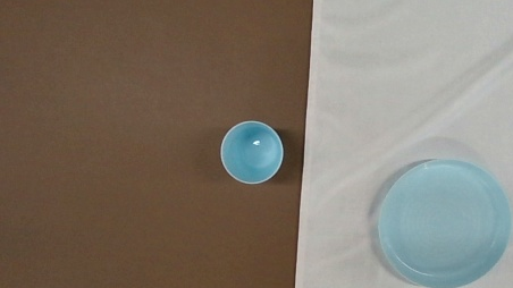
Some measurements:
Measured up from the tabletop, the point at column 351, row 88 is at 0.0cm.
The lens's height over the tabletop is 62.1cm.
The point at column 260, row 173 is 2.1cm above the tabletop.
